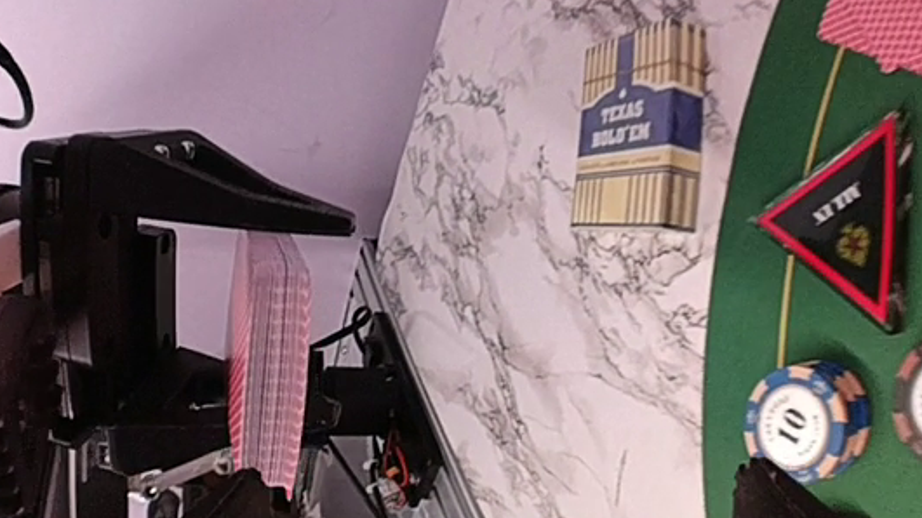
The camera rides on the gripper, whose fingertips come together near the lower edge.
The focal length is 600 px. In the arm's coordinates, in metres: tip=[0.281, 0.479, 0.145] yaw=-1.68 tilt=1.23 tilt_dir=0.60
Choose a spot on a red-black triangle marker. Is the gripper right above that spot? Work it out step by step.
Red-black triangle marker: pixel (844, 219)
Going straight down, the gripper lands at: (859, 438)
Gap right in the image ≈ 0.006 m (as if seen from straight overhead; perspective puts the point's pixel left of the landing spot)
Gap up in the image ≈ 0.067 m
Image right, in the arm's axes = (cos(yaw), sin(yaw)) = (cos(-1.68), sin(-1.68)) = (-0.109, -0.994)
Image up, in the arm's axes = (-sin(yaw), cos(yaw)) = (0.994, -0.109)
Move = gap right × image right + gap up × image up = 0.006 × (-0.109, -0.994) + 0.067 × (0.994, -0.109) = (0.066, -0.013) m
New position = tip + move = (0.281, 0.479) + (0.066, -0.013) = (0.347, 0.466) m
Length of the move = √(0.066² + (-0.013)²) = 0.067 m
Lined up (within 0.02 m)? 0.067 ≥ 0.02, so no
